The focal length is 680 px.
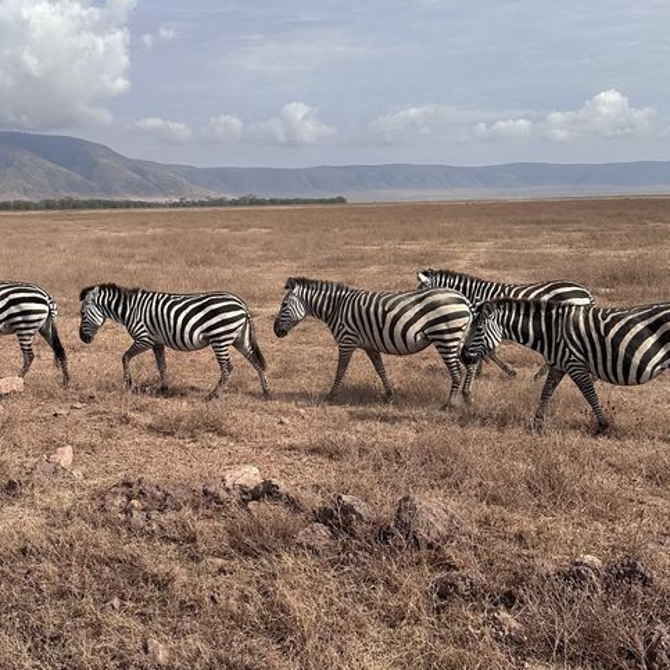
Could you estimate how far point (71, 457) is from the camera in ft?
21.7

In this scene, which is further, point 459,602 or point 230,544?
point 230,544

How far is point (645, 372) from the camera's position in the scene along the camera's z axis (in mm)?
7659

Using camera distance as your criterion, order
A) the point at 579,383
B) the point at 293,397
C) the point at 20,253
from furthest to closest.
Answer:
the point at 20,253
the point at 293,397
the point at 579,383

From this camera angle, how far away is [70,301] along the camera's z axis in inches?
699

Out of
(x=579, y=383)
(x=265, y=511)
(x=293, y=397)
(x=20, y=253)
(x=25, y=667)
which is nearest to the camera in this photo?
(x=25, y=667)

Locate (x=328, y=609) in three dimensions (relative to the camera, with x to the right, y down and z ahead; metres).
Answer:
(-0.04, 1.65, 4.15)

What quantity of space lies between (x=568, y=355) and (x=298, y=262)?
20.5 meters

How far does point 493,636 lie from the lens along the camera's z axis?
394 centimetres

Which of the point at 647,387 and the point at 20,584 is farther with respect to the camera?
the point at 647,387

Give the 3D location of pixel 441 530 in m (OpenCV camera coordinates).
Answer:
(0.74, 1.37, 4.88)

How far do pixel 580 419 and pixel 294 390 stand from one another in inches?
158

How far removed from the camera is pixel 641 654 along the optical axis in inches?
145

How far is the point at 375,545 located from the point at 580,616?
4.47 ft

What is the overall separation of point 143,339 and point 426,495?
5.42 m

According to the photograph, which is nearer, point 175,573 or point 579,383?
point 175,573

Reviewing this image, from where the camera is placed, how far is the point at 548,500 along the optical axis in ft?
19.1

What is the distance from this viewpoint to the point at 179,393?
987cm

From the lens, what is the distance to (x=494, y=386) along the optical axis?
410 inches

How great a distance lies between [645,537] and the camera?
5.16 meters

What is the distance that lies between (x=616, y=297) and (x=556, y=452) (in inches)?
497

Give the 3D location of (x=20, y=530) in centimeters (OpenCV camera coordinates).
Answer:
(-236, 147, 504)

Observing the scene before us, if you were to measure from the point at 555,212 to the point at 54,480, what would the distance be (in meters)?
72.3
